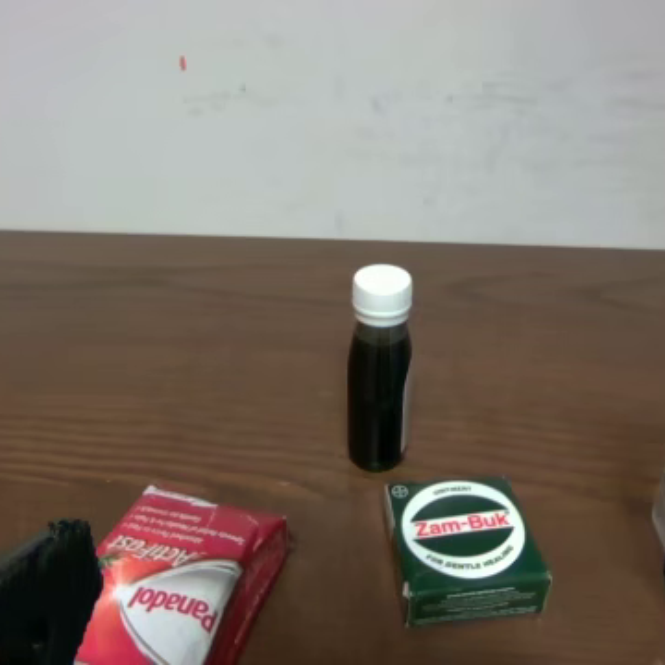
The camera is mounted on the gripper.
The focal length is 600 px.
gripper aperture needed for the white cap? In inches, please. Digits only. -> 1.1
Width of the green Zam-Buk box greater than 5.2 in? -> No
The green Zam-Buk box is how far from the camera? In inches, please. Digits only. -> 10.2
